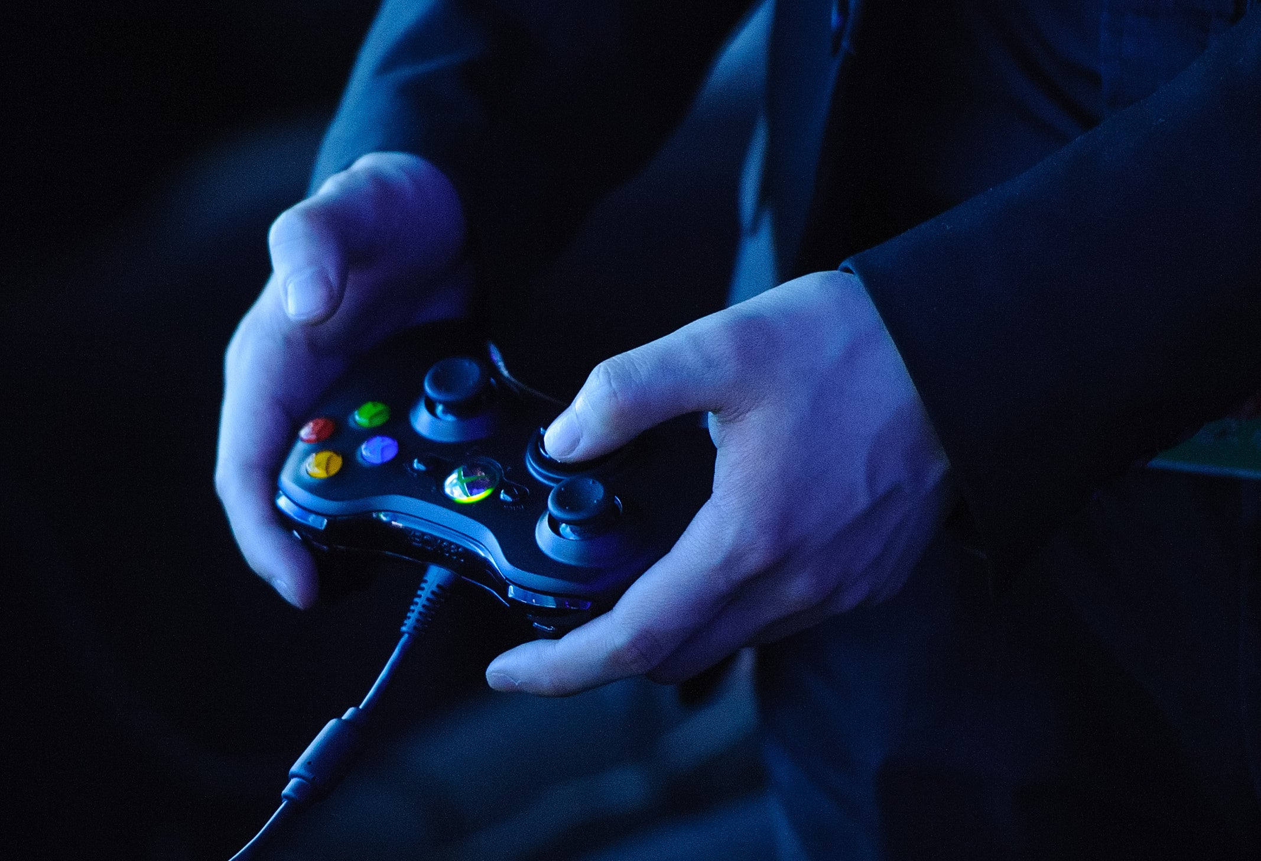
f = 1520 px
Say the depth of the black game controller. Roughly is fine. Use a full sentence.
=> The scene depth at the black game controller is 0.48 meters.
